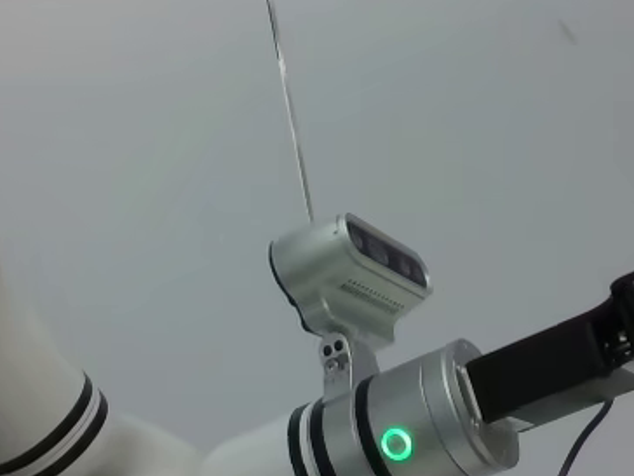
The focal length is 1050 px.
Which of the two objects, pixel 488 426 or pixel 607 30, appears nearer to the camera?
pixel 488 426

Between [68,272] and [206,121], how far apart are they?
15.8cm

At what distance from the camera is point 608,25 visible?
0.88 metres

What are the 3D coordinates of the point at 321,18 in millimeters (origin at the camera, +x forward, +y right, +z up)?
(849, 4, 178)

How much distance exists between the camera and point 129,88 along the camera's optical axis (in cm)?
82.9

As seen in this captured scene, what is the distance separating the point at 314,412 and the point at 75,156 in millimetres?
414

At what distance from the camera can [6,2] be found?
2.706ft

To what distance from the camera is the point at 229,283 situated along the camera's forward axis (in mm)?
823

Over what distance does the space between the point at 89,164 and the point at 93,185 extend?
17 mm

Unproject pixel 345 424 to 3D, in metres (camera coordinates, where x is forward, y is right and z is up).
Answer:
(0.465, 0.013, -0.082)

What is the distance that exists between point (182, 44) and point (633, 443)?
479 millimetres

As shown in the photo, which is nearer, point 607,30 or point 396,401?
point 396,401

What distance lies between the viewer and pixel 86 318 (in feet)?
2.65

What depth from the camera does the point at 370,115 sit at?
2.778ft

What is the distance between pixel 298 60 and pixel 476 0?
156mm

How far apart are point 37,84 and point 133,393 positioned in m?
0.25

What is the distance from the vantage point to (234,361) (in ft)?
2.68

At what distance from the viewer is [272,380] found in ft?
2.69

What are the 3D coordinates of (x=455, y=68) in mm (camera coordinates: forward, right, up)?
(857, 113, 138)

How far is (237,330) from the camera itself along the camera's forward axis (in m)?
0.82

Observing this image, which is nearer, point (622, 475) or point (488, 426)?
point (488, 426)
